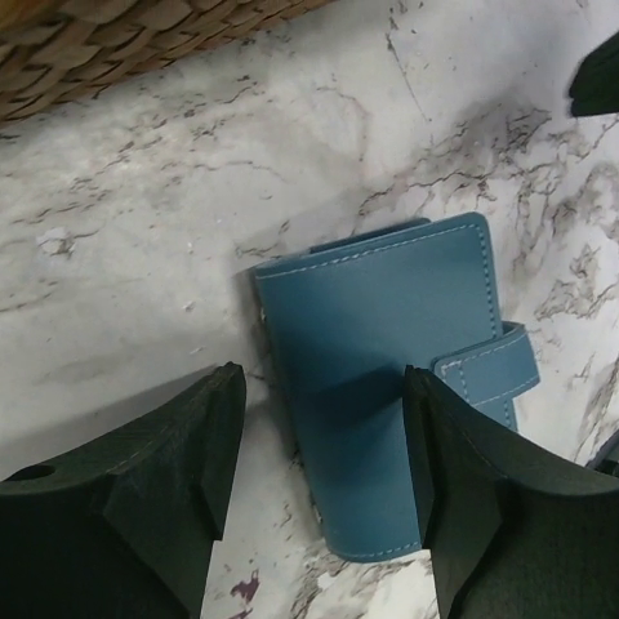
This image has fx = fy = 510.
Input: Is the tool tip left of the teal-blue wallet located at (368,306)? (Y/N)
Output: Y
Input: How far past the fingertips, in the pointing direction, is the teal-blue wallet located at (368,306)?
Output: approximately 1.5 cm
